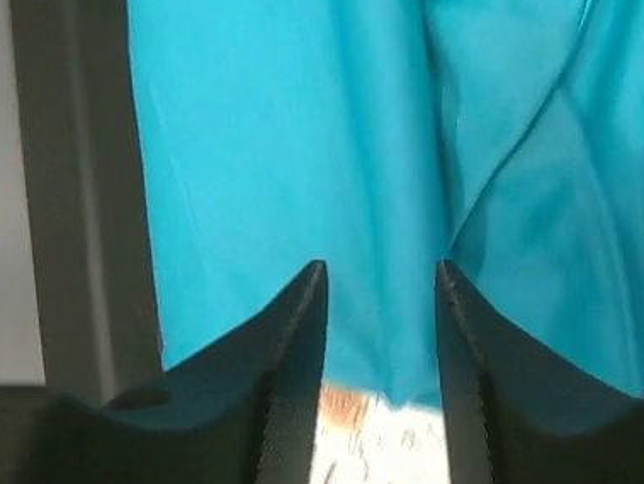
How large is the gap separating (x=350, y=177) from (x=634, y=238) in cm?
9.8

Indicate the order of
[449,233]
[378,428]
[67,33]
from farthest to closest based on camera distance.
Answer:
[67,33] > [378,428] > [449,233]

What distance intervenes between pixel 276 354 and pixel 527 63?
0.150m

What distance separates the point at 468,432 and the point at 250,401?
0.027 m

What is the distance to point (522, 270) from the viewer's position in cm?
22.2

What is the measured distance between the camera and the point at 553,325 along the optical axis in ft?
0.709

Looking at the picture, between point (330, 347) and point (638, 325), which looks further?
point (330, 347)

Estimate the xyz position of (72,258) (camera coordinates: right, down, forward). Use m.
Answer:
(-0.146, 0.009, 0.410)

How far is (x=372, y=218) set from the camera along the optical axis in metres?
0.232

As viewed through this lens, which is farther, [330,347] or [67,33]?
[67,33]

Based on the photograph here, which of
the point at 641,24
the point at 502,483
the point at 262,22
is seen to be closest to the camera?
the point at 502,483

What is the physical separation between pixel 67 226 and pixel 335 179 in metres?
0.231

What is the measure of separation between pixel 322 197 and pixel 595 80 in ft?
0.335

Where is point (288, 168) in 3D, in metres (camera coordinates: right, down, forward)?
(-0.012, -0.027, 0.250)

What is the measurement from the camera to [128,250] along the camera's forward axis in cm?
37.4

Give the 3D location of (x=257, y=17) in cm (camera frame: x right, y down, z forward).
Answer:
(-2.5, -8.7, 25.5)

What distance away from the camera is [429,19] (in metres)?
0.221

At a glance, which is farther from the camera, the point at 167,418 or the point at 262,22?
the point at 262,22

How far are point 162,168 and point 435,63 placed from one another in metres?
0.125

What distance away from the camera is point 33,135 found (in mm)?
425

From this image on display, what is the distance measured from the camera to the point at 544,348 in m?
0.092

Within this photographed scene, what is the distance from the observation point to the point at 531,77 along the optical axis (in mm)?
205

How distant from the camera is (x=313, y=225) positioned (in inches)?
9.65
